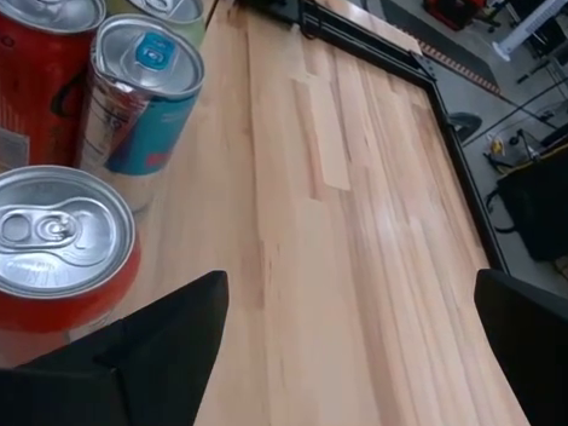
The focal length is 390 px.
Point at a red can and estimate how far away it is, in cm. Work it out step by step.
Pixel: (39, 248)
Endpoints: (38, 166), (38, 332)
Size in pixels = 332 - 166 = 166 px
Actual size ~ 6.1 cm
Distance = focal length * actual size / size in pixels = 390 * 6.1 / 166 = 14.3 cm
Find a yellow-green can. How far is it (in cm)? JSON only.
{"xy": [173, 15], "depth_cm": 23.1}
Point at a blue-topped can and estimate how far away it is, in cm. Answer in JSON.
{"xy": [146, 74], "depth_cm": 18.7}
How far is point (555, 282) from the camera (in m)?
2.411
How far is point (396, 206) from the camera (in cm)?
54.7
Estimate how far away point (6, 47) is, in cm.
18.2
